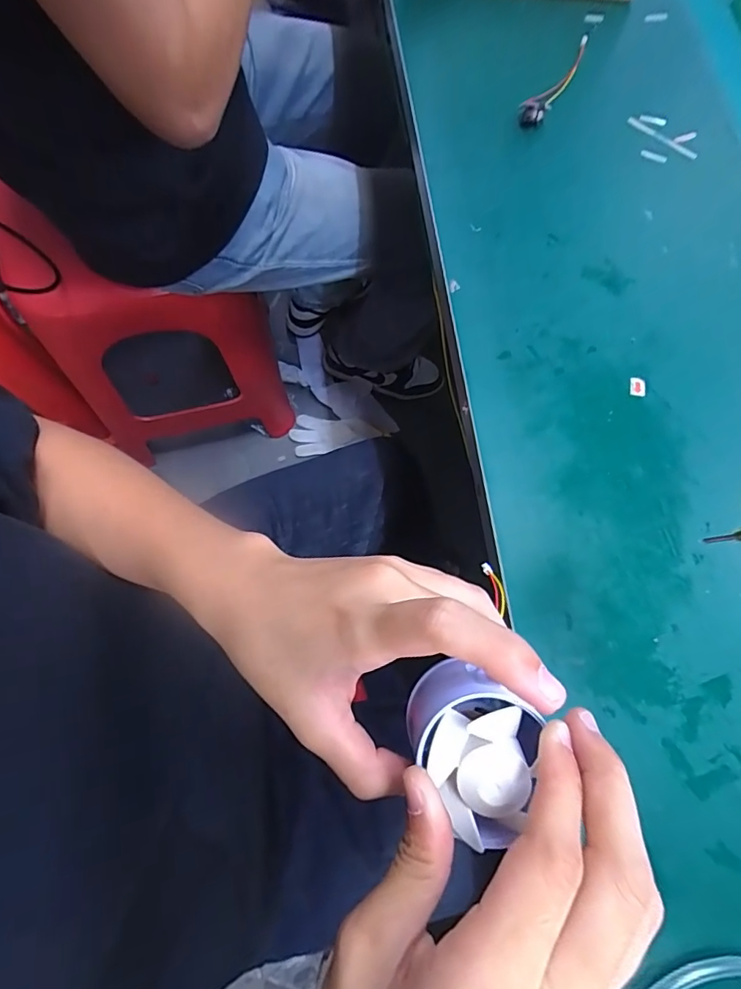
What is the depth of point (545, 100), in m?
0.351
